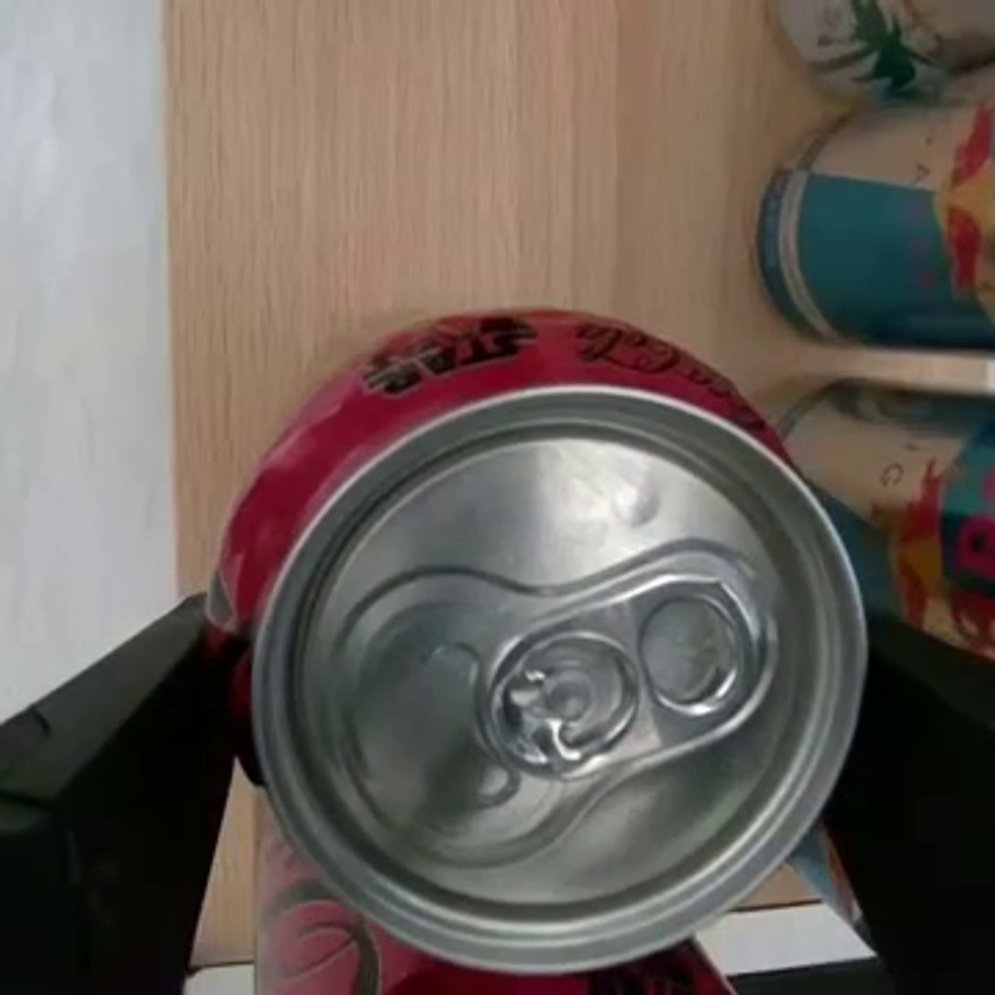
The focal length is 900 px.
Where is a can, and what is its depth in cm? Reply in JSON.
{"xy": [534, 595], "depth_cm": 8.1}
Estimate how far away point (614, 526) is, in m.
0.081
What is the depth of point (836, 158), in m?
0.187
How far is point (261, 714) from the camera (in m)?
0.078
